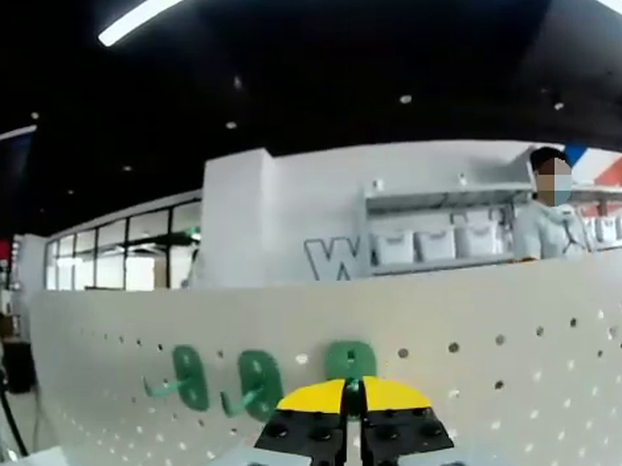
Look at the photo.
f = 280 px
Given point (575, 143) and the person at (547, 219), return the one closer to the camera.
person at (547, 219)

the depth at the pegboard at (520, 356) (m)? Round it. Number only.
0.11

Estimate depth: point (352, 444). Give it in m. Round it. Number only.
0.12

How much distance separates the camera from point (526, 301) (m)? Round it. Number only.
0.11

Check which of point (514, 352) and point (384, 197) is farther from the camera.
point (384, 197)

